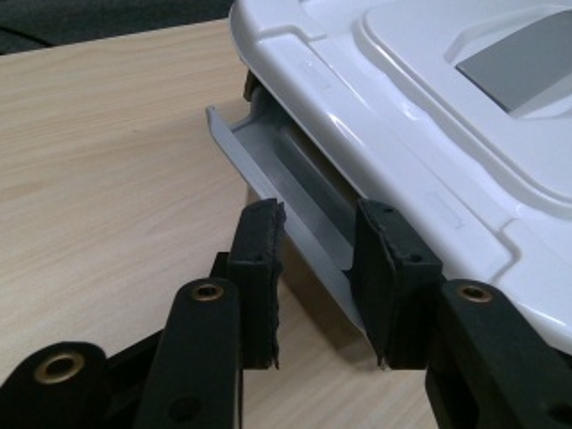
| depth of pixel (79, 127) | 0.25 meters |
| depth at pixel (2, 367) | 0.17 meters |
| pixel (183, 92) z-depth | 0.29 meters |
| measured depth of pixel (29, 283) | 0.19 meters |
